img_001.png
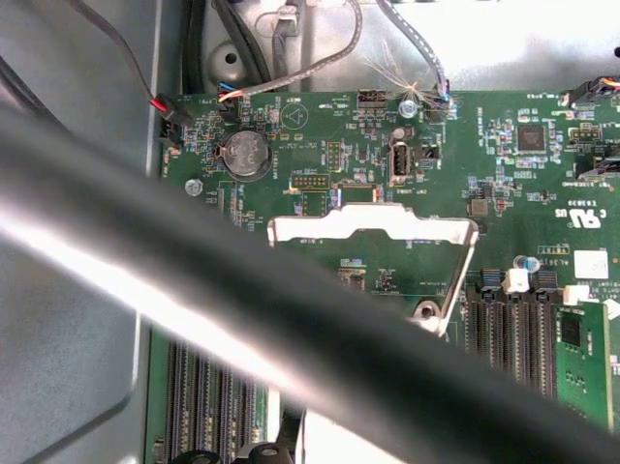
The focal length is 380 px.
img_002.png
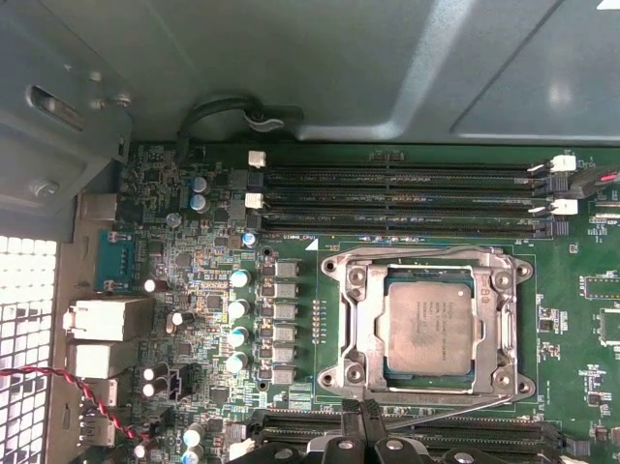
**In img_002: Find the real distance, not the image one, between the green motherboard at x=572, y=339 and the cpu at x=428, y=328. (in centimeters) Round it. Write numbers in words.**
seven centimetres

